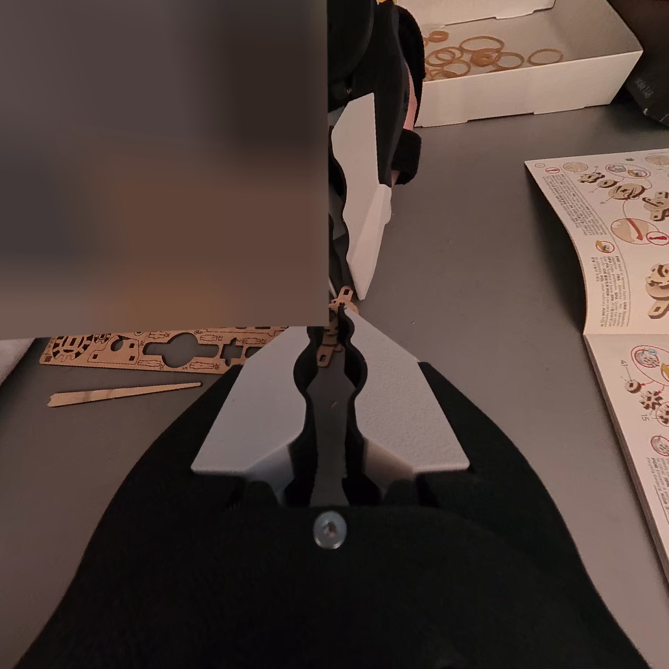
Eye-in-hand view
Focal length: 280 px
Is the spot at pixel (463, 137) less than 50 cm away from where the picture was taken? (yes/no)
Yes
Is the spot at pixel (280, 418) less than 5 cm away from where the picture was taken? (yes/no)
No
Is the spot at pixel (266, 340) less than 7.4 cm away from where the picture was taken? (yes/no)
No
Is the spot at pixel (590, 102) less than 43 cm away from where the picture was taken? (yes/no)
Yes
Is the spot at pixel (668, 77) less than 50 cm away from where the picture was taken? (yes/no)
Yes
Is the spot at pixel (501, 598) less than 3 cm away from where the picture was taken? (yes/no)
No
